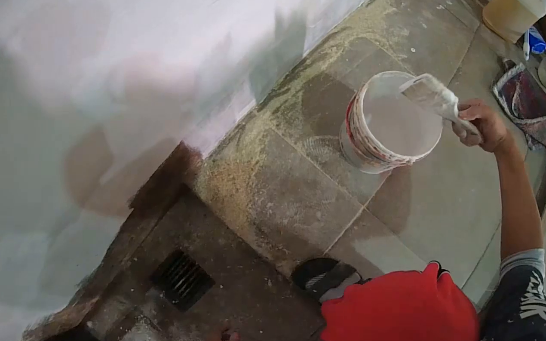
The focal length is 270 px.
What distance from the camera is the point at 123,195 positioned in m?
0.426

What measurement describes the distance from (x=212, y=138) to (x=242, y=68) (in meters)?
0.188

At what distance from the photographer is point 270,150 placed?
626 millimetres

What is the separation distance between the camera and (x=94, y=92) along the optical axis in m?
0.231

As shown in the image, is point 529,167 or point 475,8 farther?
point 475,8

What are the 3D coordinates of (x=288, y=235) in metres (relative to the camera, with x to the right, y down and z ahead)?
(0.035, 0.149, 0.592)

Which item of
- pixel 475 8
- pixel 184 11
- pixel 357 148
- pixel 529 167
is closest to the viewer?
pixel 184 11

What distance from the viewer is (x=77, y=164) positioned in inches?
10.70

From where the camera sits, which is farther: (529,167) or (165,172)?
(529,167)

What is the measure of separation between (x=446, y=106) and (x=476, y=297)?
0.588 metres

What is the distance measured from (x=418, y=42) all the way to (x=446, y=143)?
1.093 ft

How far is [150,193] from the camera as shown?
0.512 metres

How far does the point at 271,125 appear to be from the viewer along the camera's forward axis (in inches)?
24.93

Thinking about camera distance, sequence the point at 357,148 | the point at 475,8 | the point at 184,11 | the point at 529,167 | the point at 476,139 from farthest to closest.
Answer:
the point at 475,8, the point at 529,167, the point at 357,148, the point at 476,139, the point at 184,11

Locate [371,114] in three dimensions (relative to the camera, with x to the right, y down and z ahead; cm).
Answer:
(23.8, -13.3, 59.8)

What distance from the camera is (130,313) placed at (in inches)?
24.41

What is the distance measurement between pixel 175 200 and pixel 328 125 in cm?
44.2

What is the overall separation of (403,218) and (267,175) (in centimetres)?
34.8

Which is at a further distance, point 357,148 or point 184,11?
point 357,148

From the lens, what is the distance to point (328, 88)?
0.643 meters

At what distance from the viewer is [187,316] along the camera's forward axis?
0.623 m

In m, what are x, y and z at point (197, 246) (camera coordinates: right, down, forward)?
(-0.200, 0.200, 0.656)

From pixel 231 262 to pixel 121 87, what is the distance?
0.517m
